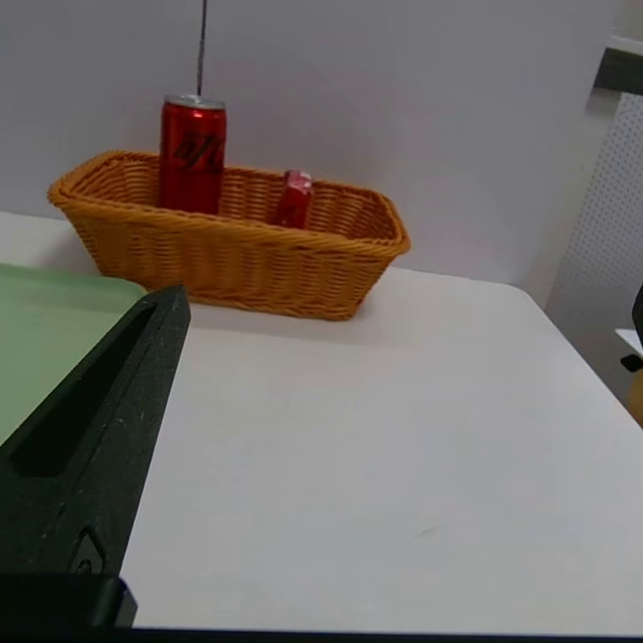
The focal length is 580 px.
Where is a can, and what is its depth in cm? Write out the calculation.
Pixel: (193, 154)
Edge pixels: (160, 151), (224, 156)
Apparent span = sqrt((224 - 160)^2 + (156 - 151)^2) = 64 px
True span ≈ 5.3 cm
Depth = focal length * true span / apparent span = 580 * 5.3 / 64 = 48.0 cm
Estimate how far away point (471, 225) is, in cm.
67.6
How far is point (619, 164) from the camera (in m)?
1.306
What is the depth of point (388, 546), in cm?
28.9
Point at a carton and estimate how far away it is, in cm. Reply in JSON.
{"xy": [294, 198], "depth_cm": 56.1}
